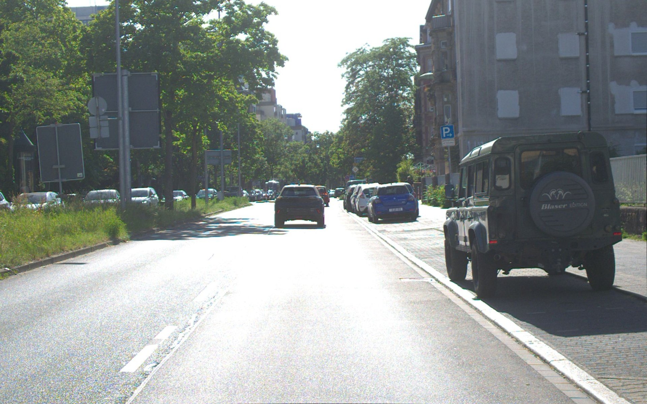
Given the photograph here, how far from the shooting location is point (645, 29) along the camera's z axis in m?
72.3

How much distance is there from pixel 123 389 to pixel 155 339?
2.93 m

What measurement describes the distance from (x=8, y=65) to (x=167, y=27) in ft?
36.6

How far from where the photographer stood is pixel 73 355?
33.4 feet

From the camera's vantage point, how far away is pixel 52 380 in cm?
890

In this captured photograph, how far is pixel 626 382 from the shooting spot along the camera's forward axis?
8549 mm

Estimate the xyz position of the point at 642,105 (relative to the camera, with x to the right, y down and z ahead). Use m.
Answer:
(20.10, -5.76, 72.31)

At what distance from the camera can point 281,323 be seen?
1264 cm

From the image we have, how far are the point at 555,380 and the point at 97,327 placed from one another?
5.49m

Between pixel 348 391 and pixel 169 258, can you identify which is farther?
pixel 169 258

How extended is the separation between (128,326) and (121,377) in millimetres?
3293

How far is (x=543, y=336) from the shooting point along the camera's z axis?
37.2 ft

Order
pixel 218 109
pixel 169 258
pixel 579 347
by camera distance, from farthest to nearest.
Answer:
1. pixel 218 109
2. pixel 169 258
3. pixel 579 347

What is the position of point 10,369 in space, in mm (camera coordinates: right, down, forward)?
(-2564, 1408, 9524)

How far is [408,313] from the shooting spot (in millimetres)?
13507

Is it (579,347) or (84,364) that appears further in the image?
(579,347)

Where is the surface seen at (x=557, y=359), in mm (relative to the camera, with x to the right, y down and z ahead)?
(2016, 1370, 9841)

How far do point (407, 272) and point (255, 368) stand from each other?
10780mm

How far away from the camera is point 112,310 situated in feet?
45.3

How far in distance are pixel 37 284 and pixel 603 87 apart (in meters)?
59.7

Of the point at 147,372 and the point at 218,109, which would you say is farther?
the point at 218,109

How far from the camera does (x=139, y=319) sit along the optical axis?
42.6 ft

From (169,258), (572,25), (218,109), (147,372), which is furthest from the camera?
(572,25)
